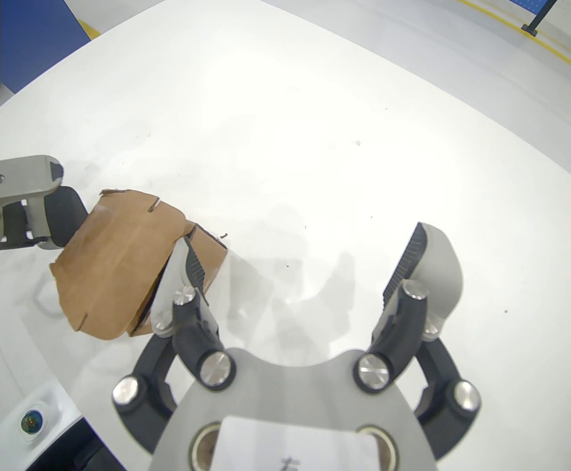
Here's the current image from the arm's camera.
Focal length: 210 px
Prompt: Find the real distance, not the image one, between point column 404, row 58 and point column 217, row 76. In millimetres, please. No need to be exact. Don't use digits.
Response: One thousand six hundred forty-two millimetres.

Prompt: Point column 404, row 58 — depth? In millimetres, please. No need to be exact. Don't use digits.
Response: One thousand three hundred ninety-eight millimetres.

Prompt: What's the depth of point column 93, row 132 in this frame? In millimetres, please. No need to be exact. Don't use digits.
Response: Two hundred seventy-eight millimetres.

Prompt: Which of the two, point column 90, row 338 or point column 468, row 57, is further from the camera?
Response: Point column 468, row 57.

